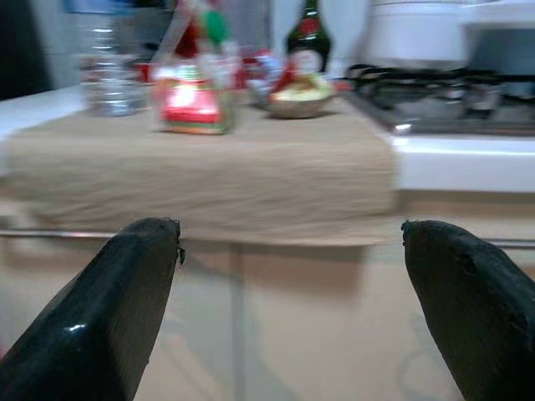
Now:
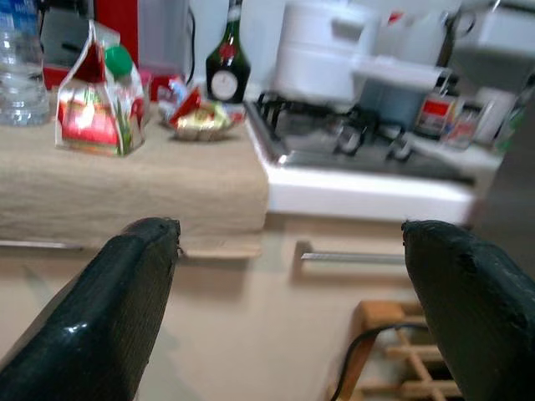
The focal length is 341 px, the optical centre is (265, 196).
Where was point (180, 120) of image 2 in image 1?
[277, 94]
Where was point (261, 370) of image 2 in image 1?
[377, 377]
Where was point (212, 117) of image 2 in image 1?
[312, 89]
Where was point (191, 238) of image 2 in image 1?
[304, 224]
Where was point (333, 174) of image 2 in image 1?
[470, 140]
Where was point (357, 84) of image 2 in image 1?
[467, 42]
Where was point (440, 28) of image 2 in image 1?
out of view
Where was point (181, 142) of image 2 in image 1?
[278, 120]
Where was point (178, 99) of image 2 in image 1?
[272, 73]
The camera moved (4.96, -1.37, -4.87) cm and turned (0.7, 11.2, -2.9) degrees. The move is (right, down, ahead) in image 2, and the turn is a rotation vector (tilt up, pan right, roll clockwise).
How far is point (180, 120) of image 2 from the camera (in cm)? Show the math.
In image 1: (277, 94)
Lens distortion: small
Corrected for the turn = (277, 94) rotated by (-0.7, -11.2, 2.9) degrees = (215, 96)
Parallax in x = 215 − 180 = 35 px
Pixels from centre = 215 − 265 = -50 px
Depth = (focal length × move right − pixels from centre × move ahead) / parallax = (341 × 4.96 − (-50) × (-4.87)) / 35 = (1691.36 − 243.5) / 35 = 1447.86 / 35 = 41.4 cm
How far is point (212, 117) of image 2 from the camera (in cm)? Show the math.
In image 1: (312, 89)
Lens distortion: small
Corrected for the turn = (312, 89) rotated by (-0.7, -11.2, 2.9) degrees = (250, 95)
Parallax in x = 250 − 212 = 38 px
Pixels from centre = 250 − 265 = -15 px
Depth = (focal length × move right − pixels from centre × move ahead) / parallax = (341 × 4.96 − (-15) × (-4.87)) / 38 = (1691.36 − 73.05) / 38 = 1618.31 / 38 = 42.6 cm
